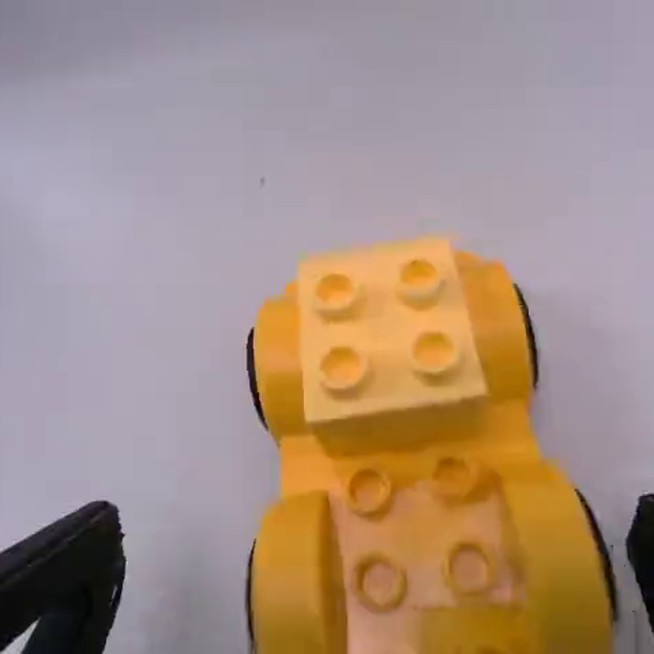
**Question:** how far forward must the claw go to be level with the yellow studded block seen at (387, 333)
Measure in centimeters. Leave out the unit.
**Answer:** 1.8

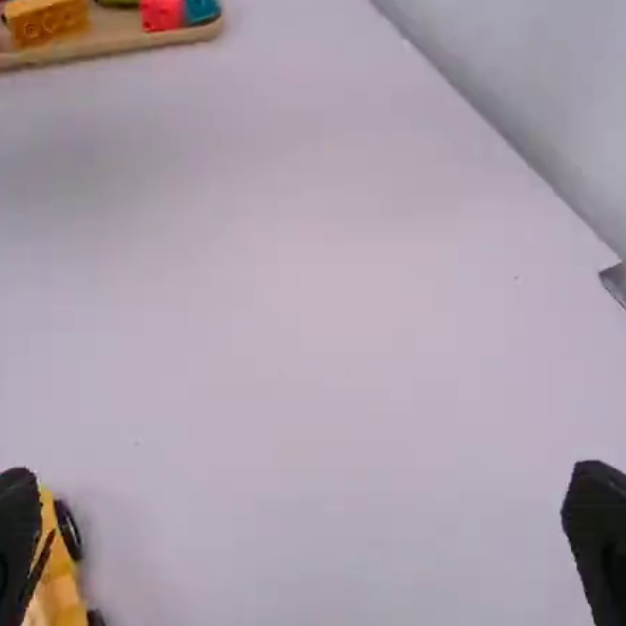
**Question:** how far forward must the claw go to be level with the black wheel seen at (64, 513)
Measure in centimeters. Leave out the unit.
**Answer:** 10.3

